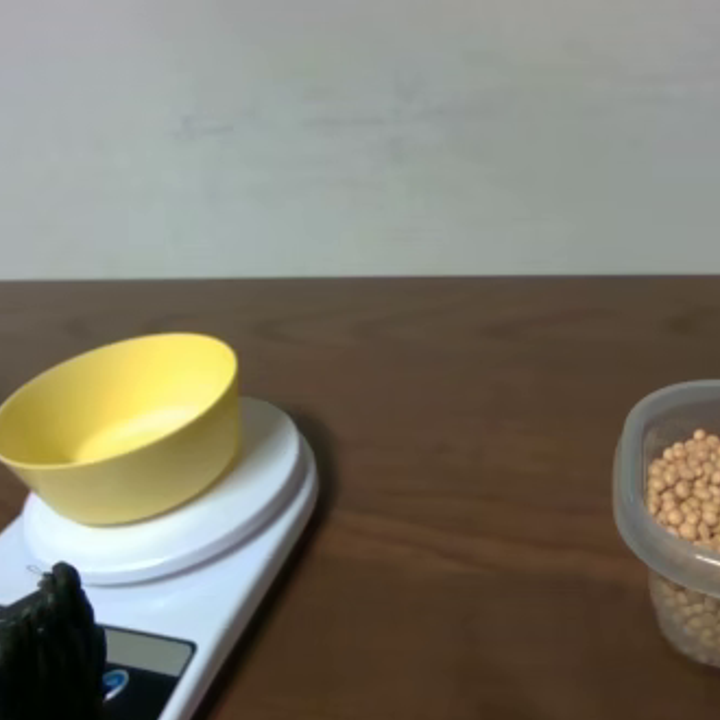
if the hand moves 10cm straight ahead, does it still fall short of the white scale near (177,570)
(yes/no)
Yes.
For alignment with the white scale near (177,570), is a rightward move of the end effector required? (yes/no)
No.
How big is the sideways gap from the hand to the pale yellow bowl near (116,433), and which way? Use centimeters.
It's 17.4cm to the left.
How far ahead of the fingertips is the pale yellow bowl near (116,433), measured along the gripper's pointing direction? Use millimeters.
I'd say 264mm.
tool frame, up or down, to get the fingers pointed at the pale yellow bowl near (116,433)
It's down in the gripper's frame.
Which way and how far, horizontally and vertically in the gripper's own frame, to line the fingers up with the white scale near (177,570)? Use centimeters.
It's 11.4cm to the left and 12.8cm down.
